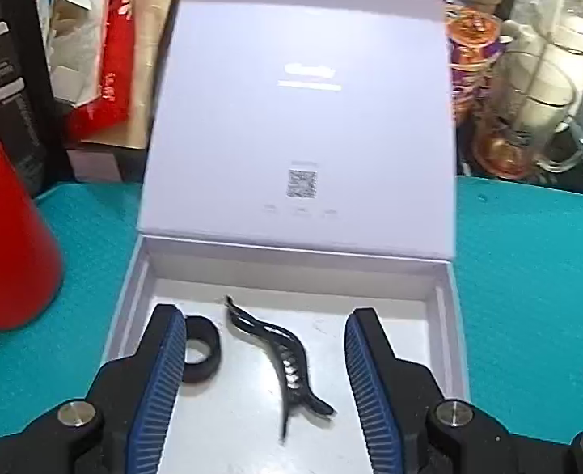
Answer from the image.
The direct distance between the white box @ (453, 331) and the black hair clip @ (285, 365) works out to 11.5cm.
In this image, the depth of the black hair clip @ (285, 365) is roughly 33.2cm.
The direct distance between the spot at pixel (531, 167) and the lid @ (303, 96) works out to 27.1cm.
